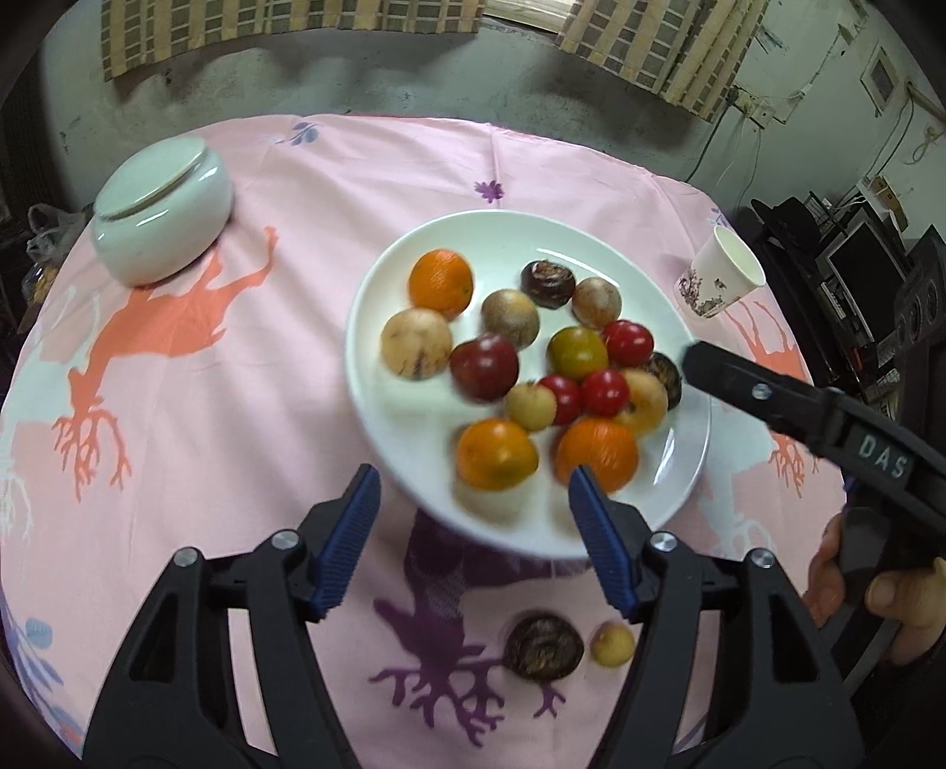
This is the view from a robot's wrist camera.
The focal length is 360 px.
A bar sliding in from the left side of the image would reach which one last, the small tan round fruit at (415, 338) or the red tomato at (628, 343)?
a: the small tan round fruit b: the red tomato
b: the red tomato

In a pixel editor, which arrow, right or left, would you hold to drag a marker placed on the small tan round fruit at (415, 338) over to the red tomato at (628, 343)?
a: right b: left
a: right

